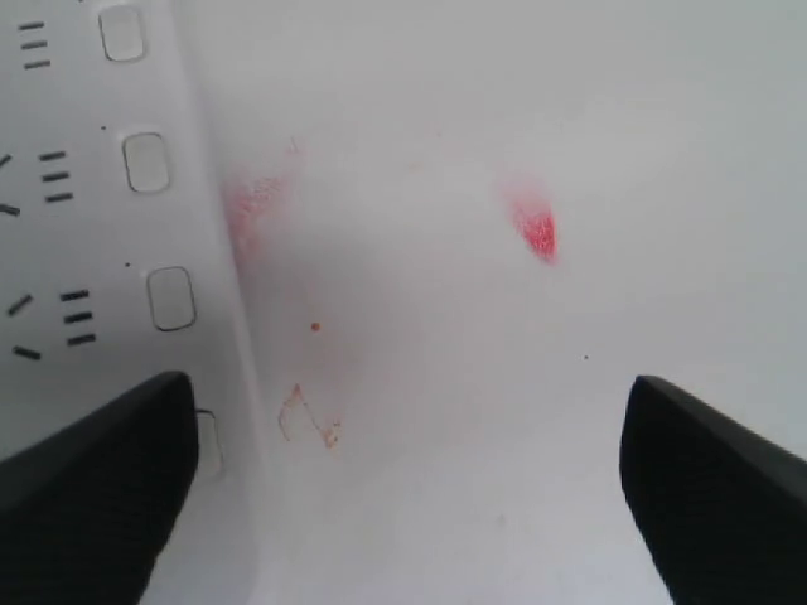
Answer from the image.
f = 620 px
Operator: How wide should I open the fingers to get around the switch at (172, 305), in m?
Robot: 0.011 m
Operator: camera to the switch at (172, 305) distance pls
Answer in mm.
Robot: 180 mm
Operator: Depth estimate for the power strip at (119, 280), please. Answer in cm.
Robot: 17.9 cm
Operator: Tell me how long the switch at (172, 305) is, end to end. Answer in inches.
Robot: 0.7 in
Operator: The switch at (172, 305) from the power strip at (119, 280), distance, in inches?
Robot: 0.7 in
